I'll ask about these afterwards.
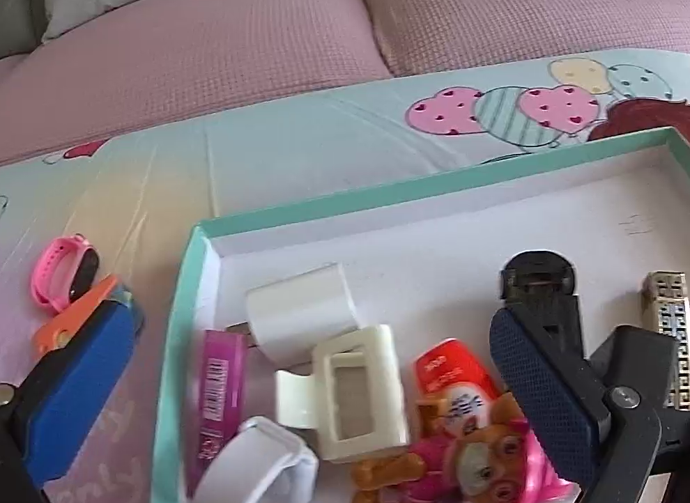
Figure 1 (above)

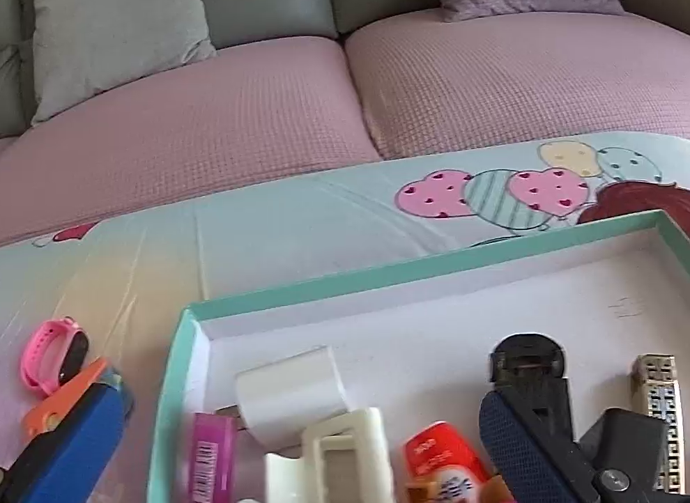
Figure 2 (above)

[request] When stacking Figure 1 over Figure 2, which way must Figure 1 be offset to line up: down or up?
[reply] down
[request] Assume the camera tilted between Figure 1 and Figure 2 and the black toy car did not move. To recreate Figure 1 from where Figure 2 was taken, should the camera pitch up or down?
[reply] down
